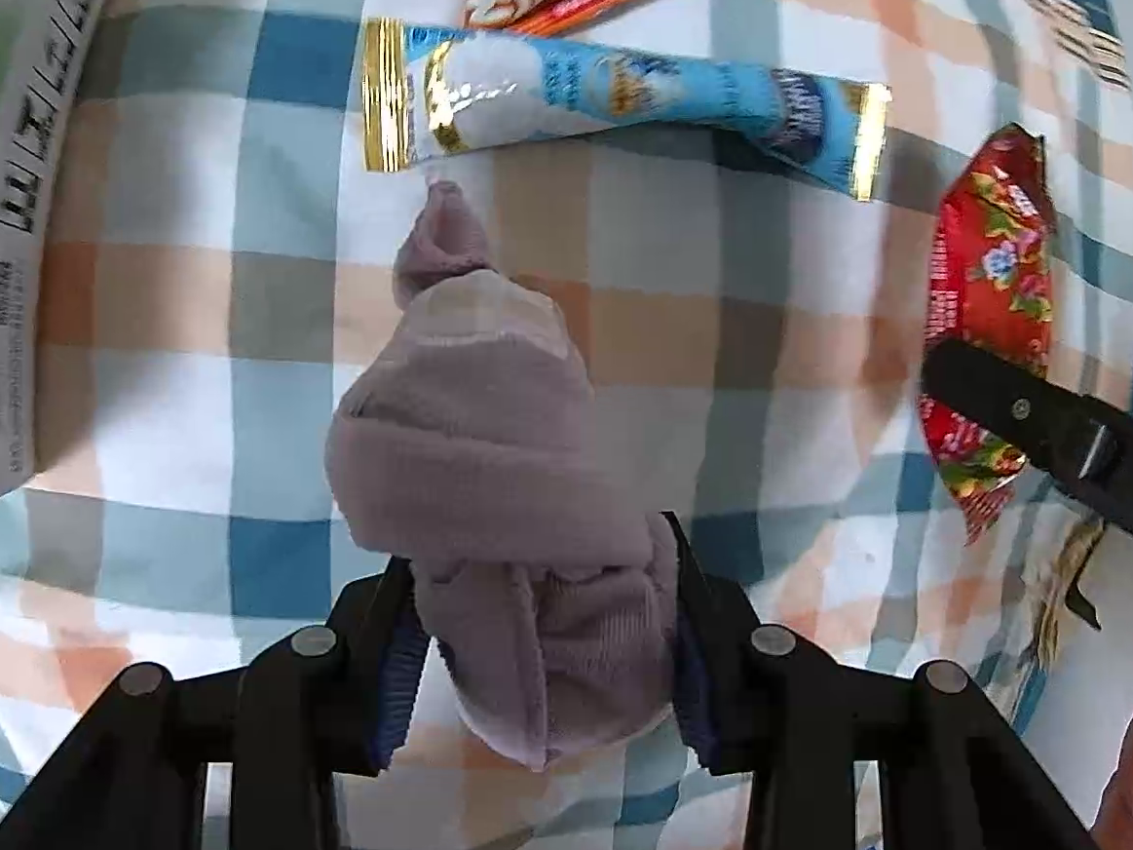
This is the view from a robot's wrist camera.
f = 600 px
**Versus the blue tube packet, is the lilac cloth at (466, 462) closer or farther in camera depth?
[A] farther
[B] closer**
[B]

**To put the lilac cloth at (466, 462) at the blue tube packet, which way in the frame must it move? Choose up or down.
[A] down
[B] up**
[B]

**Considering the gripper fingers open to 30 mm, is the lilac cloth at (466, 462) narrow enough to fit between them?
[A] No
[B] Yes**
[A]

